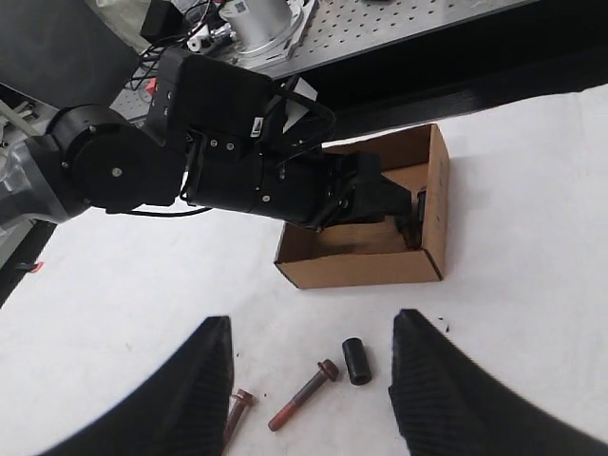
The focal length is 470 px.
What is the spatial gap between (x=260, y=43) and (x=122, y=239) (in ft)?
1.19

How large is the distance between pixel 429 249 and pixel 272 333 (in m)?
0.18

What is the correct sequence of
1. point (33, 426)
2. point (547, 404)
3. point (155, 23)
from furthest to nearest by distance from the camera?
point (155, 23) > point (33, 426) > point (547, 404)

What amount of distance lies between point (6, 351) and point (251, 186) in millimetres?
529

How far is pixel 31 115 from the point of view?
3.51m

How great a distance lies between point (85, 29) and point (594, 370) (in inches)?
68.85

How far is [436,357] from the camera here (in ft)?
0.30

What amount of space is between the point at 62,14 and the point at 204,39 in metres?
1.03

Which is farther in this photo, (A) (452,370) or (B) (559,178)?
(B) (559,178)

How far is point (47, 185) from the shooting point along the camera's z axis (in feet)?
0.97

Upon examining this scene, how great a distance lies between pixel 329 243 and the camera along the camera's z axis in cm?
49.4

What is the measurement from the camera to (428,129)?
47.0 cm

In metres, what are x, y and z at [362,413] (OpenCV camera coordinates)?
(0.043, 0.160, 0.366)

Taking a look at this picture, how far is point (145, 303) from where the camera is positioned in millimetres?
577

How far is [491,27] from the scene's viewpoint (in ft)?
1.68

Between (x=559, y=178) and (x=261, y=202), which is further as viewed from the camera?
(x=559, y=178)

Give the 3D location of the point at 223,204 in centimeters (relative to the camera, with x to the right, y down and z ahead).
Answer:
(-6.4, -0.3, 35.5)

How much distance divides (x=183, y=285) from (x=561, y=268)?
40.2 cm

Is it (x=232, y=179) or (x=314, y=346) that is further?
(x=314, y=346)

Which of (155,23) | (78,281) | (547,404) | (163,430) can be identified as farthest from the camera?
(155,23)

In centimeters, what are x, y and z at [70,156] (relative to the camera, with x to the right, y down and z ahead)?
(-15.1, -3.3, 30.1)

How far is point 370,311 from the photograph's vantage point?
42.0cm

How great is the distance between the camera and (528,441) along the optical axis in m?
0.07
